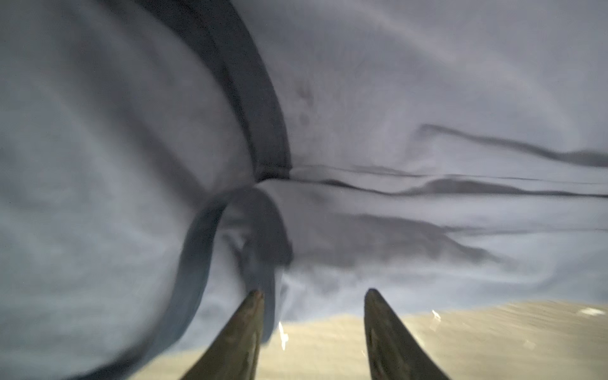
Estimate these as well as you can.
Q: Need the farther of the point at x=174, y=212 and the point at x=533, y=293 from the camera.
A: point at x=533, y=293
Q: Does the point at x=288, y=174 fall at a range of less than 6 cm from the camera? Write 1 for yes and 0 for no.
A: 0
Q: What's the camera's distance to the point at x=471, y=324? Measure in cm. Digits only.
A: 20.9
